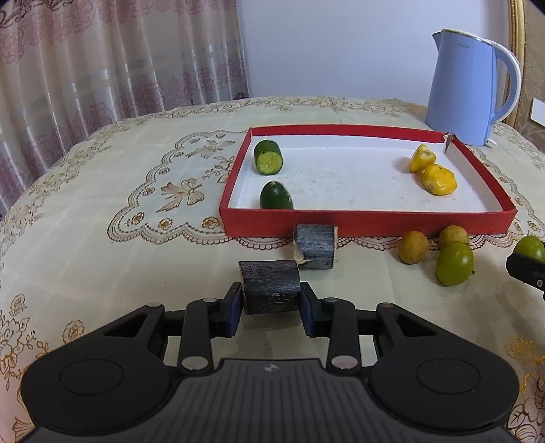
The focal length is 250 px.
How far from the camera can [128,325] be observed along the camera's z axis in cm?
7.9

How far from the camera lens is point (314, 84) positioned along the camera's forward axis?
1.10 meters

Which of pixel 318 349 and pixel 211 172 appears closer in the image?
pixel 318 349

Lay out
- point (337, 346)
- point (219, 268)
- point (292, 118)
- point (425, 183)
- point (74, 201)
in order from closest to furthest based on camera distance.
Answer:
1. point (337, 346)
2. point (219, 268)
3. point (425, 183)
4. point (74, 201)
5. point (292, 118)

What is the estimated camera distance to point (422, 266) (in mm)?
187

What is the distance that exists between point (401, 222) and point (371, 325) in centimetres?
13.5

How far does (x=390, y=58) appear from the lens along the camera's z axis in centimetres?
88.6

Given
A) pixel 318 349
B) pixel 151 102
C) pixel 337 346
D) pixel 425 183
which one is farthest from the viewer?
pixel 151 102

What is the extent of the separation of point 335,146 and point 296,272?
0.26 metres

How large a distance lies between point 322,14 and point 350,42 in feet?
0.61

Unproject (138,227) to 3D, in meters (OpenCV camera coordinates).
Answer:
(-0.144, 0.001, 0.252)

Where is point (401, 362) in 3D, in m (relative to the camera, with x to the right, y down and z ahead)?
(0.035, 0.037, 0.055)

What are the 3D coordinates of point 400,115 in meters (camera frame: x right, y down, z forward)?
(0.288, -0.248, 0.476)

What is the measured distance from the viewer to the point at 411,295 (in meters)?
0.17

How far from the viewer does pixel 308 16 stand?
2.858 ft

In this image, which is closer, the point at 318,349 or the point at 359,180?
the point at 318,349

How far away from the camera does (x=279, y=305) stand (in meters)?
0.13

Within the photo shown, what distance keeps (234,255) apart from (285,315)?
0.07m

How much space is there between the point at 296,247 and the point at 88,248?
227 mm

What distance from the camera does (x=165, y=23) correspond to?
0.71 meters

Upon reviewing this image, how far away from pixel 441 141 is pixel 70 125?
104.0 centimetres

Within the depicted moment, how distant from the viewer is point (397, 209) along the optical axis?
0.793 ft
